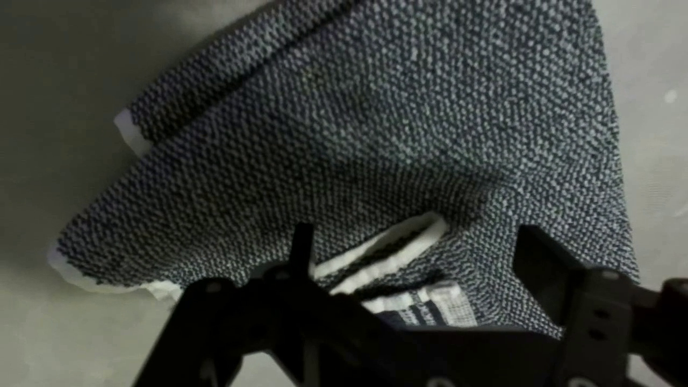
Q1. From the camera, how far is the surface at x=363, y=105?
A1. Approximately 0.157 meters.

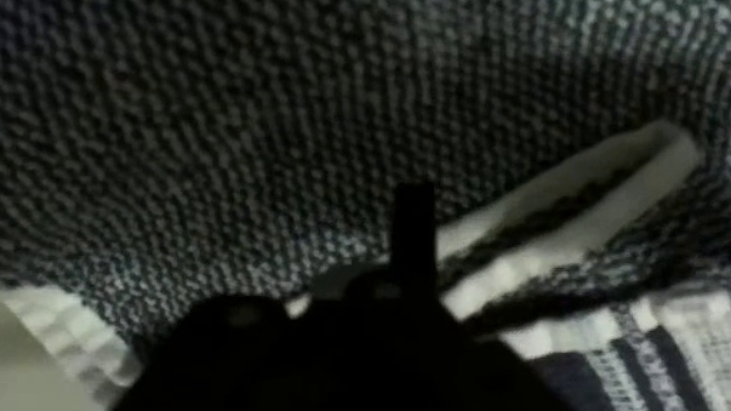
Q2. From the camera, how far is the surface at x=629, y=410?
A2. Approximately 0.197 meters.

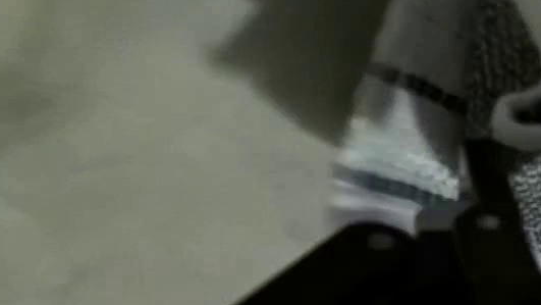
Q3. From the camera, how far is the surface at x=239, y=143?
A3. Approximately 0.228 meters.

